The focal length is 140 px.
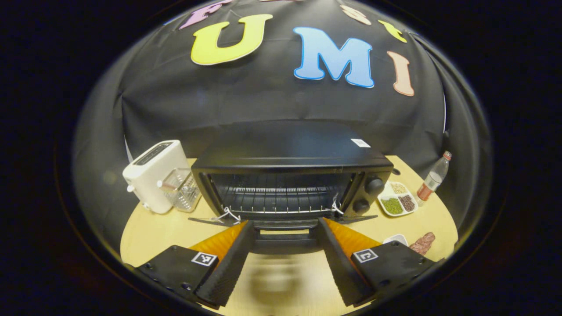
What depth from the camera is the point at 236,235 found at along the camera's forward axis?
4.30 inches

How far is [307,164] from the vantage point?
18.8 cm

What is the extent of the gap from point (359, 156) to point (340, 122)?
0.347 metres

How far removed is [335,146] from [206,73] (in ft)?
1.734

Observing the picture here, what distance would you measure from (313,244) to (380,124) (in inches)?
24.38

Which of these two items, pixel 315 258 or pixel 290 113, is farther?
pixel 290 113

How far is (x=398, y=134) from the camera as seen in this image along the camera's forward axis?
518mm

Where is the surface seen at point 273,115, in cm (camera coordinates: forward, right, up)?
(48.1, -3.0, 18.4)

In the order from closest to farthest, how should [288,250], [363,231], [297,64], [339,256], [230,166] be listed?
[339,256], [288,250], [230,166], [363,231], [297,64]

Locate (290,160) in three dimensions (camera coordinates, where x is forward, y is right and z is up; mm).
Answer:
(198, 12, 0)

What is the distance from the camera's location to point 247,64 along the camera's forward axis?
1.229 ft

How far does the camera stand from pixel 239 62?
0.368 meters

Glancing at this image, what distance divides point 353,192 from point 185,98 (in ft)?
2.144

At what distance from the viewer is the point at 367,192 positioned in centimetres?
21.6

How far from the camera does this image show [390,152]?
57.7cm

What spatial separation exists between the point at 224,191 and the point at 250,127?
0.631 ft

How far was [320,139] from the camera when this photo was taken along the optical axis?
270 millimetres

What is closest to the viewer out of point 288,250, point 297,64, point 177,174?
point 288,250

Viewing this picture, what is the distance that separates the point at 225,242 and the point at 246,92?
1.618 feet

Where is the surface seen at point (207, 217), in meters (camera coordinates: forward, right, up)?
(0.312, -0.198, -0.173)

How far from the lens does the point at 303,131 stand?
1.015 feet

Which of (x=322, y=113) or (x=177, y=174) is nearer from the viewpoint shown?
(x=177, y=174)
